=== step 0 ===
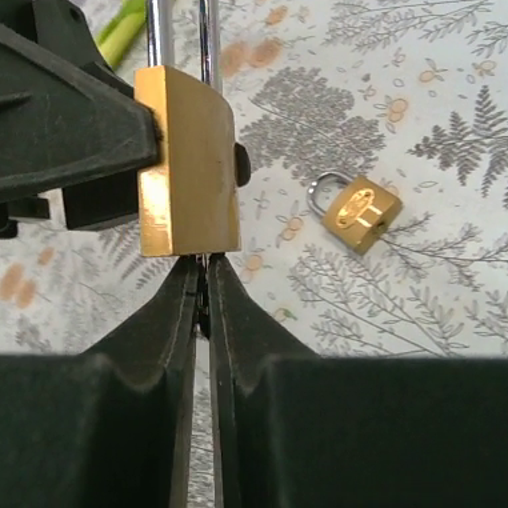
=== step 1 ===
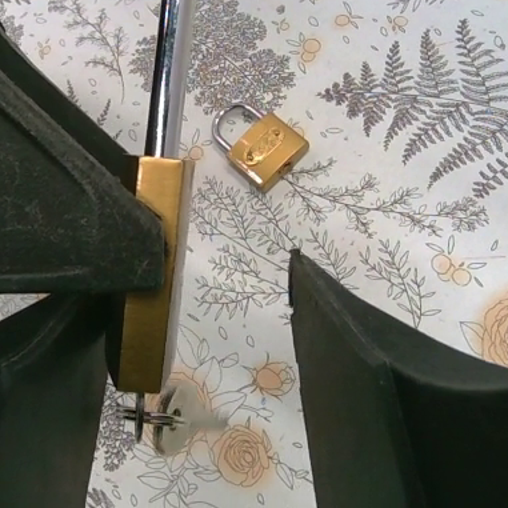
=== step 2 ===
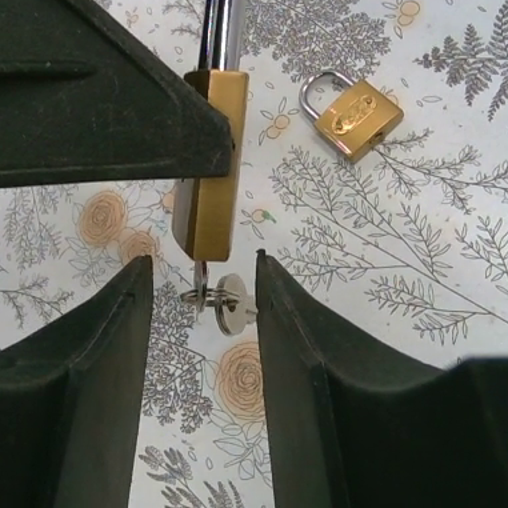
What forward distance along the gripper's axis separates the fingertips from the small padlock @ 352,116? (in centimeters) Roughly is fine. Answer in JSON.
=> {"value_cm": 13}
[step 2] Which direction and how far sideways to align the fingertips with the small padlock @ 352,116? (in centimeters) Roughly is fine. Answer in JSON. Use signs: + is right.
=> {"right_cm": 8}
